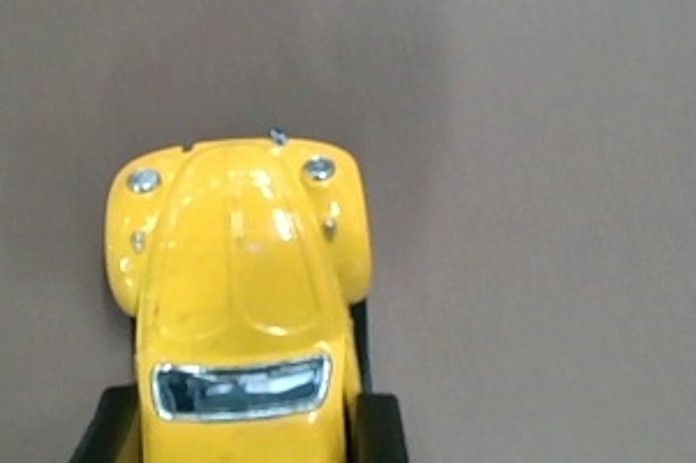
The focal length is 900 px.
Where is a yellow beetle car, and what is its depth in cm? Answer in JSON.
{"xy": [237, 357], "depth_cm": 14.2}
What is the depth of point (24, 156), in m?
0.180
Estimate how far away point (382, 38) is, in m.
0.180
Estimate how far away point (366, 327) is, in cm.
17.9
